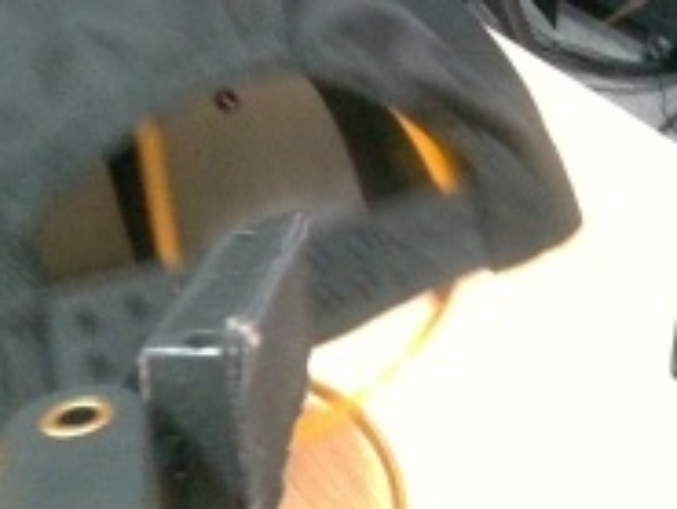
* **closest between pixel <162, 393> and pixel <389, 357>:** pixel <162, 393>
* **real distance pixel <499, 316> to pixel <528, 492>:** 100 mm
* **Euclidean distance pixel <206, 426> to pixel <495, 364>:** 335 mm
* **camera depth of pixel <206, 426>:** 73 mm
